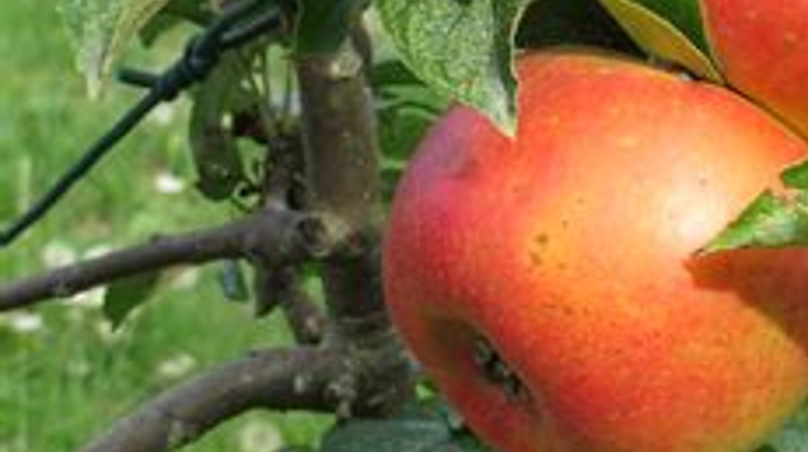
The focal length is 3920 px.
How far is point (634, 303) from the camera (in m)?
0.651
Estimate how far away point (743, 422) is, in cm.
67.3
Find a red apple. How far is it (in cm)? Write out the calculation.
Pixel: (610, 278)
Endpoints: (428, 134), (788, 415)
Size in the image = sqrt((788 - 428)^2 + (415 - 134)^2) = 457 px
Physical size: about 7.7 cm
Depth = focal length * physical size / size in the image = 3920 * 7.7 / 457 = 66.0 cm
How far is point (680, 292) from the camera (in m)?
0.653
